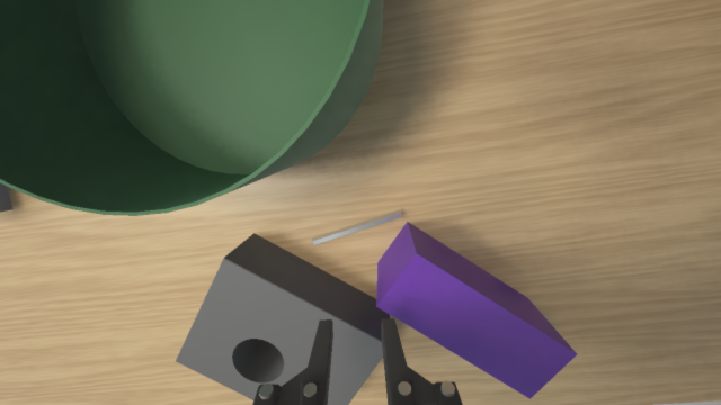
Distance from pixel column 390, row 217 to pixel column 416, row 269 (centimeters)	5.0 cm
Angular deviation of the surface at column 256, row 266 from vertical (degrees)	0 deg
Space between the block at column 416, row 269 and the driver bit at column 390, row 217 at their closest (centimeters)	0.5 cm
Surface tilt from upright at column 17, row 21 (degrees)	0 deg
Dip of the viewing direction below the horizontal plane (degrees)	75 deg
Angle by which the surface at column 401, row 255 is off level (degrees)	90 deg
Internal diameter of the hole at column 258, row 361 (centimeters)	3.4 cm
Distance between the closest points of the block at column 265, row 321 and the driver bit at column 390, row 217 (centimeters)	1.5 cm
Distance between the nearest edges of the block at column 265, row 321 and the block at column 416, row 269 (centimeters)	2.5 cm
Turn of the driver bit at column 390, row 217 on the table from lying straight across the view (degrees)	20 deg
